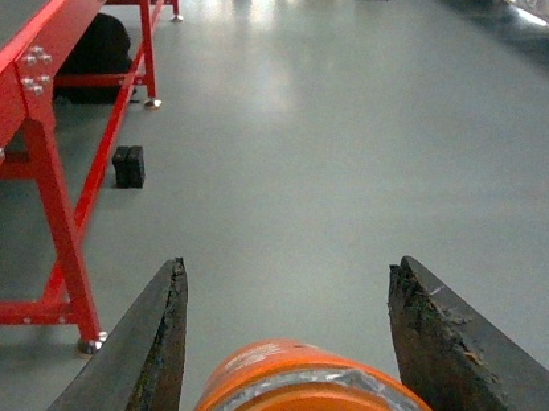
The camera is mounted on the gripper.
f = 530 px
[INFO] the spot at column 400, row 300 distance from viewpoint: 0.092 m
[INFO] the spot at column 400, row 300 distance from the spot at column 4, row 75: 0.779 m
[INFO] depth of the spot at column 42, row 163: 0.943 m
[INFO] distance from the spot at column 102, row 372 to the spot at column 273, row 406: 0.023 m
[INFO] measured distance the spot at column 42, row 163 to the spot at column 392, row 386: 0.984 m
